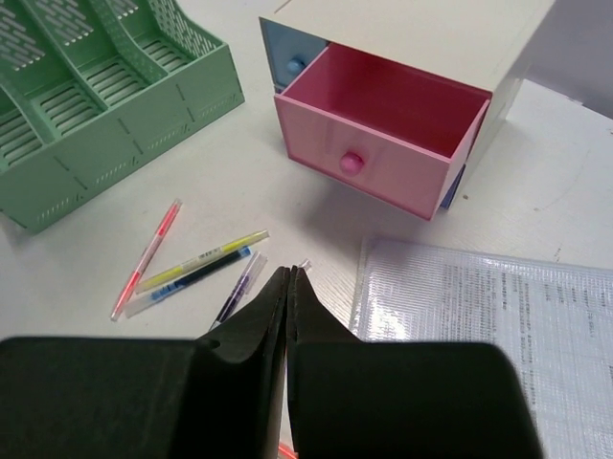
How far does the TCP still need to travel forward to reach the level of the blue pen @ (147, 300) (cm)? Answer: approx. 11.0 cm
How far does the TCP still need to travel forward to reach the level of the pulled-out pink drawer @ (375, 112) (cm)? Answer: approx. 24.4 cm
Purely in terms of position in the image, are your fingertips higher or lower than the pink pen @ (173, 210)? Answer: lower
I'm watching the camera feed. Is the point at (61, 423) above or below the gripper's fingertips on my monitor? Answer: below
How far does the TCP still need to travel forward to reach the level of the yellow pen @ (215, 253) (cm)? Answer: approx. 15.9 cm
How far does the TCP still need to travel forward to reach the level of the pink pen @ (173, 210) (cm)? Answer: approx. 22.1 cm
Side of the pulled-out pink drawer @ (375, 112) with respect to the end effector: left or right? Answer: right
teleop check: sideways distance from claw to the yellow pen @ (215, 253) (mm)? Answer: 93 mm to the left
